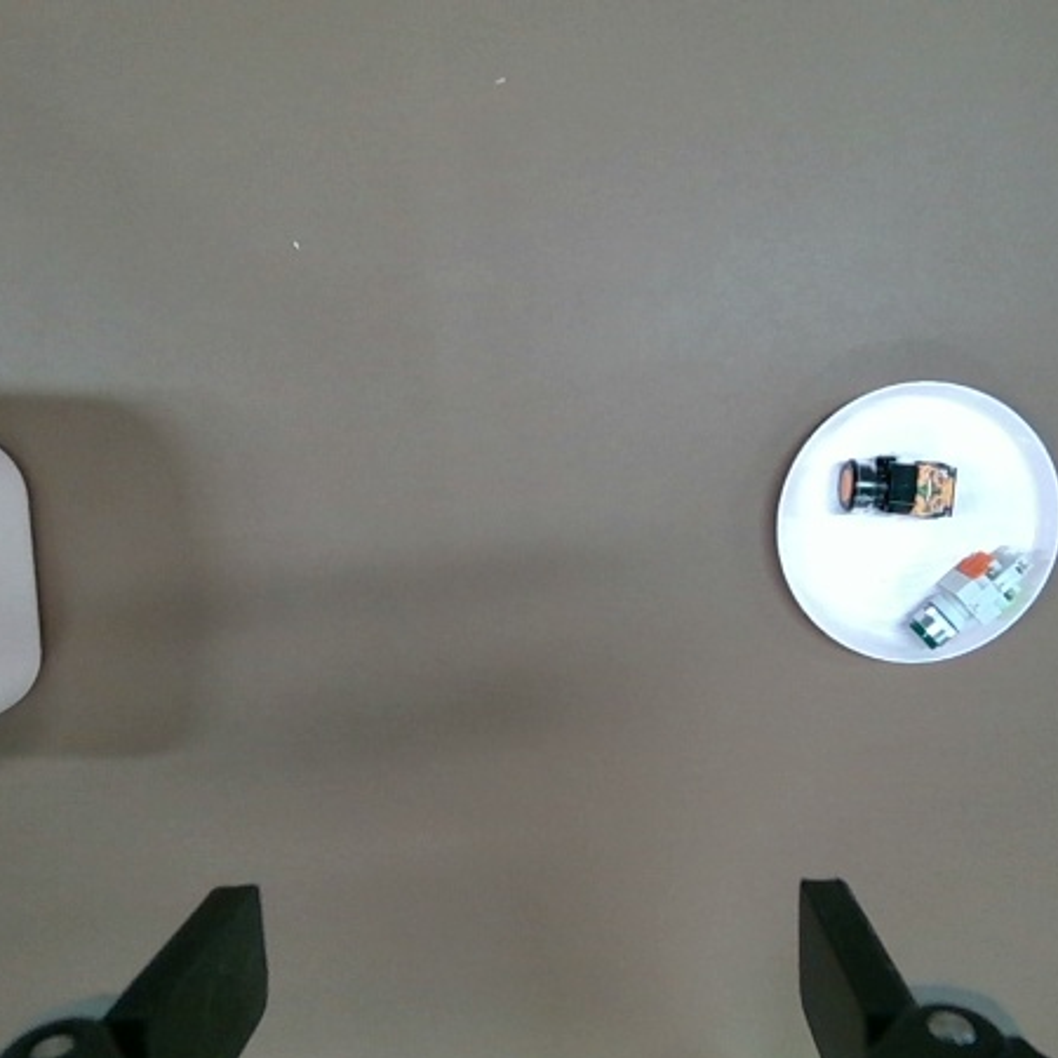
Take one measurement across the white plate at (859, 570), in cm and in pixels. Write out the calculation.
Real span ≈ 18.6 cm
Opposite edges: (817, 624), (1022, 420)
Apparent span = √((1022 - 817)² + (624 - 420)²) = 289 px
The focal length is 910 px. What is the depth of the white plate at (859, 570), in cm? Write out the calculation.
Depth = focal length · real span / apparent span = 910 · 18.6 / 289 = 58.6 cm
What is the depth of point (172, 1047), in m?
0.12
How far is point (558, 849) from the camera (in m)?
0.66
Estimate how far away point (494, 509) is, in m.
0.62
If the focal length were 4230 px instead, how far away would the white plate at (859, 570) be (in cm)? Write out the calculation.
Depth = focal length · real span / apparent span = 4230 · 18.6 / 289 = 272.2 cm
